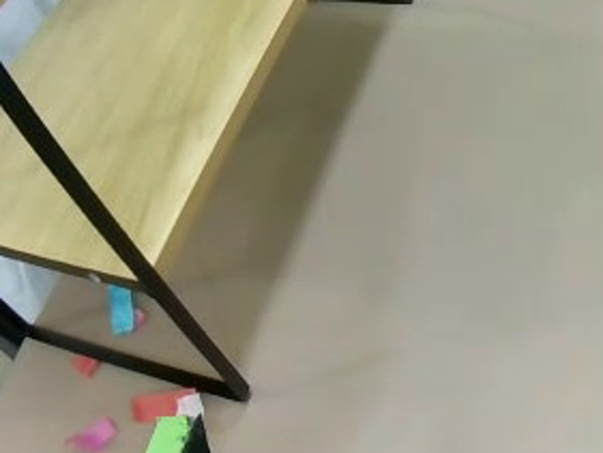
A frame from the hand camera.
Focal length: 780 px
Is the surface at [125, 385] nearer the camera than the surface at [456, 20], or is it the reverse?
The surface at [125, 385].

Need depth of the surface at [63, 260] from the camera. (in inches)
About 16.5 inches.

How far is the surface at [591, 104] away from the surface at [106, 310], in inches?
About 16.3 inches.

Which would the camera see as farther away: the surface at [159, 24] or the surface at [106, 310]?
The surface at [106, 310].

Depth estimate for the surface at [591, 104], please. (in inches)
About 22.9 inches.

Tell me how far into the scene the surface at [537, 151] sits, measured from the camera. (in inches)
About 22.5 inches.

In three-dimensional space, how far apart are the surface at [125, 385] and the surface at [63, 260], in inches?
About 6.5 inches.

